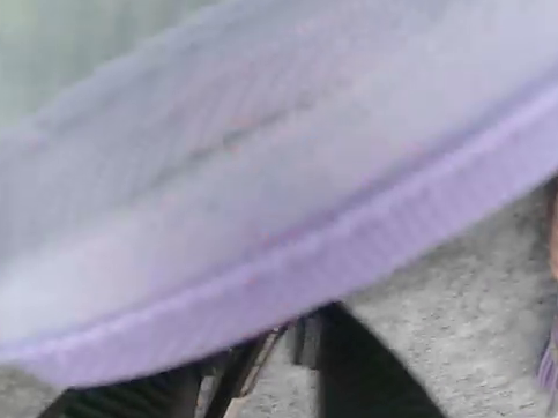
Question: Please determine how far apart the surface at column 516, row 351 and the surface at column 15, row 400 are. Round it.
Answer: 15 centimeters

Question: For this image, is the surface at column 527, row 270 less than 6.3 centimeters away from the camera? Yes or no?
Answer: no

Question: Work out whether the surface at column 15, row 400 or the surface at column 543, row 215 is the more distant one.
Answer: the surface at column 15, row 400

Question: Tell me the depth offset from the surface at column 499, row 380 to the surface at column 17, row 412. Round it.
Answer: -3 centimeters

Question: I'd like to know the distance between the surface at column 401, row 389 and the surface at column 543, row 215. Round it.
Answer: 6 centimeters

